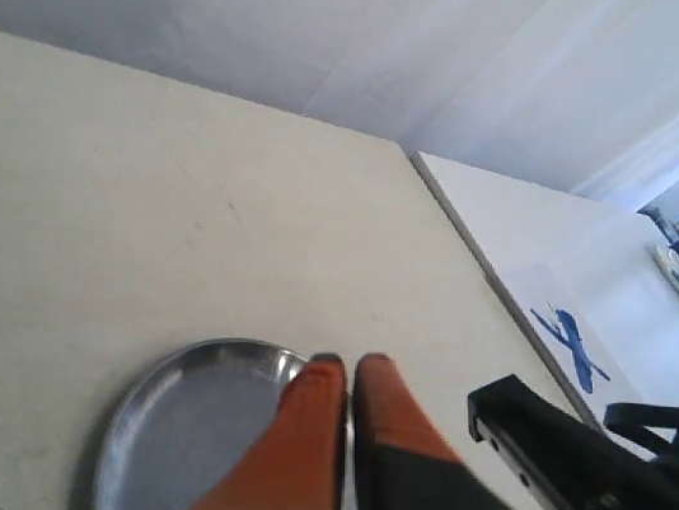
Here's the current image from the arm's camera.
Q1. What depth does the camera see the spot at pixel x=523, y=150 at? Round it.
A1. 129 centimeters

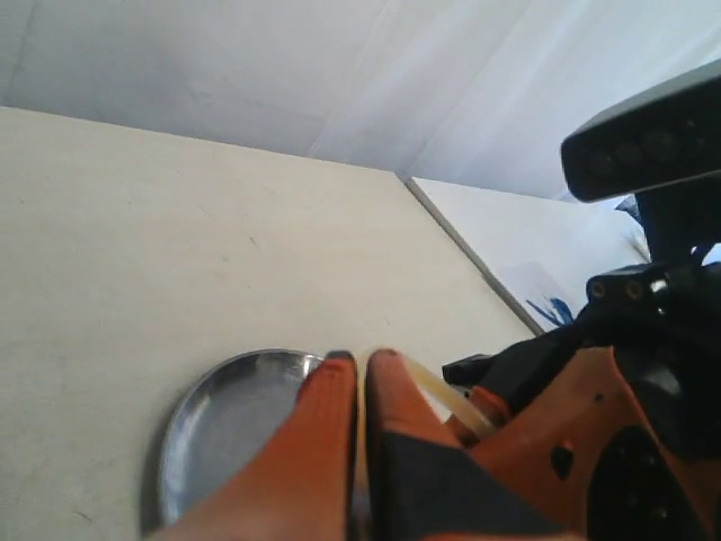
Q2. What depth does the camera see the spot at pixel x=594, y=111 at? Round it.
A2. 139 centimeters

